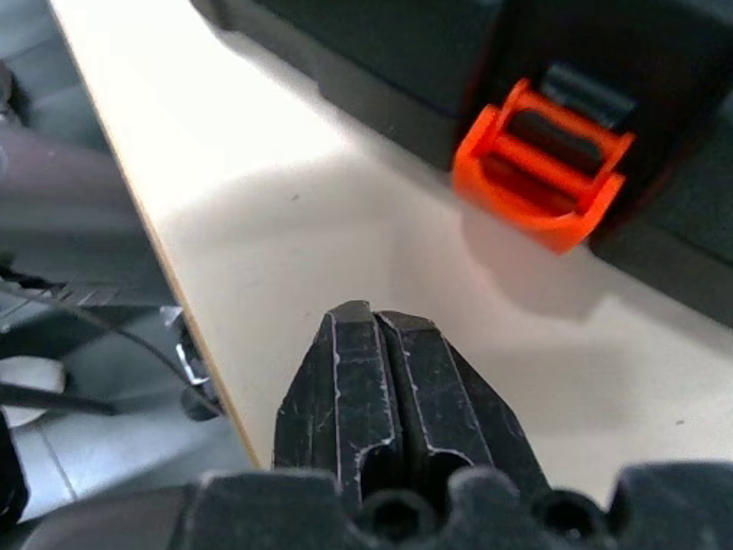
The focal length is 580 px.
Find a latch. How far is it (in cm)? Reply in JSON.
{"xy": [543, 173], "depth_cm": 10.8}
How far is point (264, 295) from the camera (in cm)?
14.1
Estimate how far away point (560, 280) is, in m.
0.137
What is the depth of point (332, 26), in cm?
11.7
